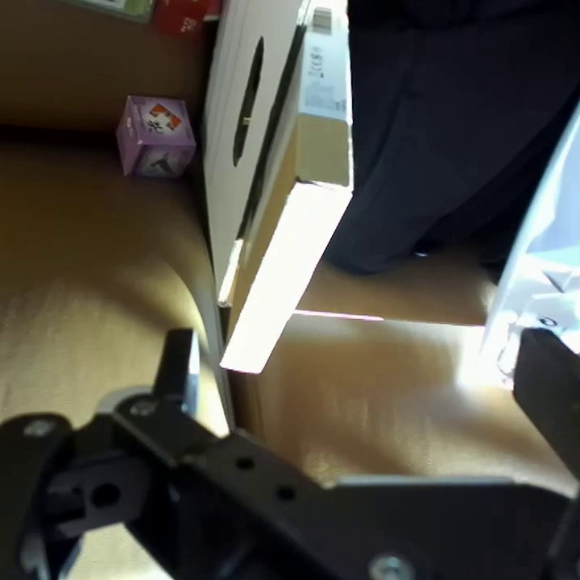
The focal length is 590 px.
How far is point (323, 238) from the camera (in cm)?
28.6
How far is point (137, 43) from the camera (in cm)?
56.8
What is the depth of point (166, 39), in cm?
57.3
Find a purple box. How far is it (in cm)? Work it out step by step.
Position in the image: (154, 131)
Edge pixels: (153, 177), (159, 98)
Apparent span = sqrt((159 - 153)**2 + (177 - 98)**2) = 79 px
Physical span ~ 8.0 cm
Distance = focal length * physical span / apparent span = 590 * 8.0 / 79 = 59.7 cm
